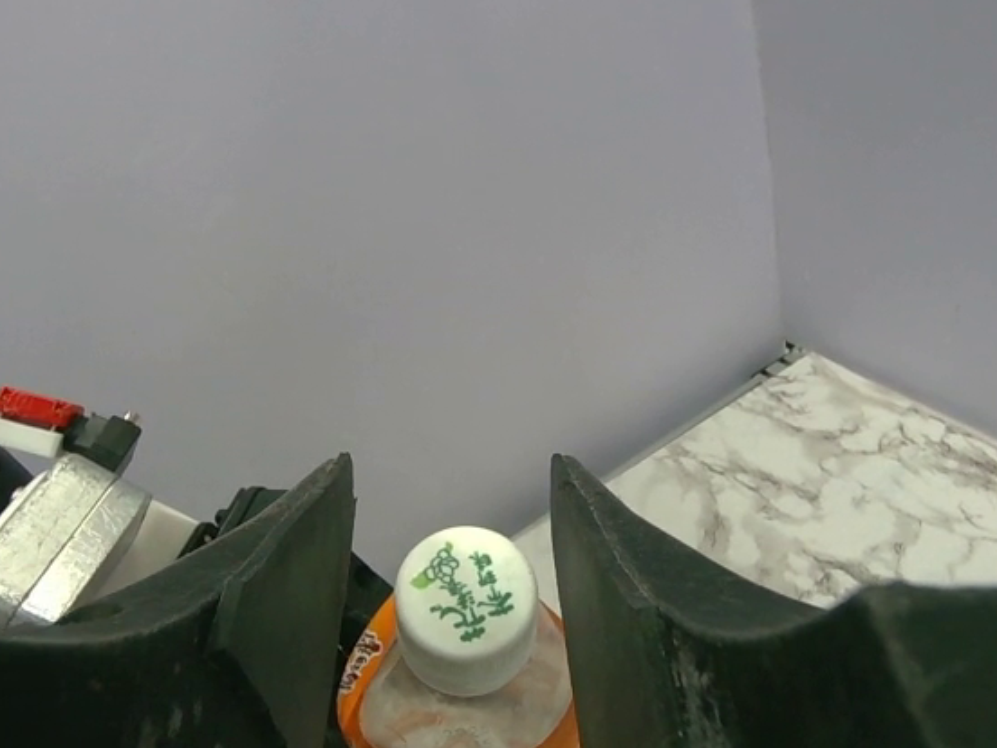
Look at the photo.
Q: Ranked by vertical place in the image, with rank 1 nearest the top edge, which of the slim bottle at pixel (457, 714) or the white cap at pixel (465, 582) has the higher-numbered rank?
[A] the slim bottle
[B] the white cap
A: A
Q: A scan reads the image's pixels row by row starting from the bottom. Which does it reach first, the white cap at pixel (465, 582) or the slim bottle at pixel (457, 714)?
[A] the slim bottle
[B] the white cap
A: A
